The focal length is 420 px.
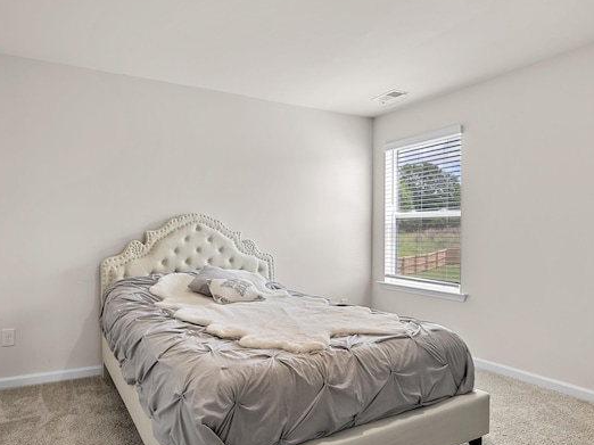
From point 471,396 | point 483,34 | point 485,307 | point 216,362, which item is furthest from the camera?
point 485,307

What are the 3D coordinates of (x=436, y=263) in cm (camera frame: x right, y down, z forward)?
(131, 39, 397)

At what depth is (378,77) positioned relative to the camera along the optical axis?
135 inches

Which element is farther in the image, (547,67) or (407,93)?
(407,93)

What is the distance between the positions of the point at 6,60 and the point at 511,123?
12.3 feet

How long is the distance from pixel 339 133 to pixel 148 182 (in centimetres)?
206

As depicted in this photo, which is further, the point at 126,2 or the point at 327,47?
the point at 327,47

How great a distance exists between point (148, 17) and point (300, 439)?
7.79 ft

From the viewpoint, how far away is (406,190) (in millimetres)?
4312

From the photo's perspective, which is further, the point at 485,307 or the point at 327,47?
the point at 485,307

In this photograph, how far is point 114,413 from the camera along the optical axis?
95.0 inches

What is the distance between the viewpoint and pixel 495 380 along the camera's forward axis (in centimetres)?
317

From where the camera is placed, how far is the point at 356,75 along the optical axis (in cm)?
337

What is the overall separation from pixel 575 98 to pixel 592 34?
40 cm

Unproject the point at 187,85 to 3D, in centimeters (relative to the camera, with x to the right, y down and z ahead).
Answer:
(-94, -116, 356)

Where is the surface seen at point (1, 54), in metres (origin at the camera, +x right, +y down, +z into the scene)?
(-2.07, -1.18, 2.87)

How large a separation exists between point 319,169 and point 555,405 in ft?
9.04

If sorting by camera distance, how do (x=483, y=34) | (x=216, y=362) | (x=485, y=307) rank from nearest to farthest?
(x=216, y=362), (x=483, y=34), (x=485, y=307)

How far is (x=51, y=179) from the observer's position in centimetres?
300

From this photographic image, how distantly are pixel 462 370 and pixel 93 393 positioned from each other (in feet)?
7.68

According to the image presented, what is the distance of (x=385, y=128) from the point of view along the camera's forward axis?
4.50 metres

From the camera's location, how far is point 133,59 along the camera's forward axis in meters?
3.01

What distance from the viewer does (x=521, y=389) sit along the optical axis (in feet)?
9.73
